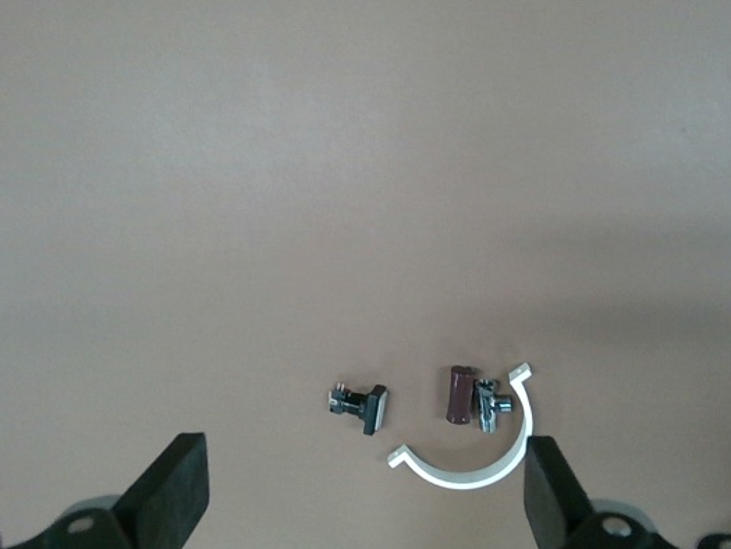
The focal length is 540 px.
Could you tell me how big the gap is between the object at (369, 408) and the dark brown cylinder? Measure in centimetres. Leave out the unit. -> 6.9
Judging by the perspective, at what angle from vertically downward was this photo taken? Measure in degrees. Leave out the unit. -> 13
